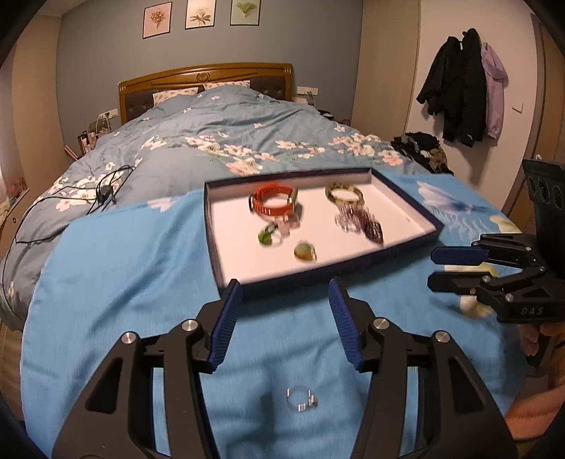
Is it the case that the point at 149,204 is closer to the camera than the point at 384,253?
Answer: no
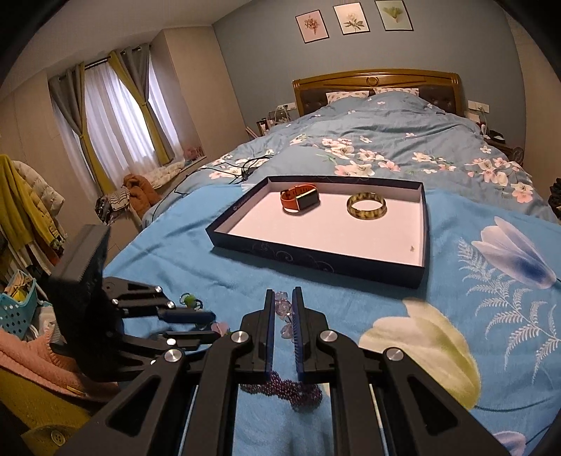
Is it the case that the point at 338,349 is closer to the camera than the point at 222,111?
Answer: yes
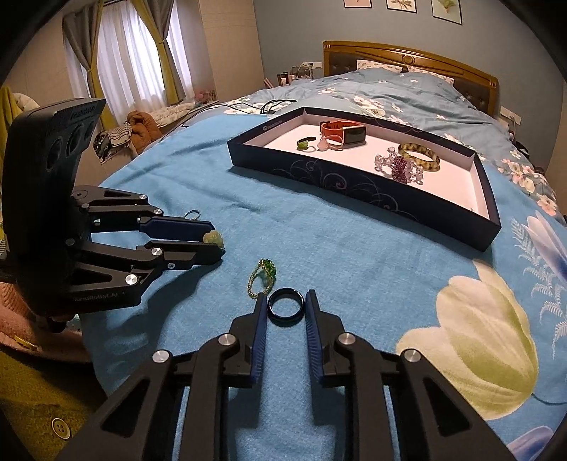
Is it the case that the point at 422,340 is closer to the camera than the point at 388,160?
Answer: yes
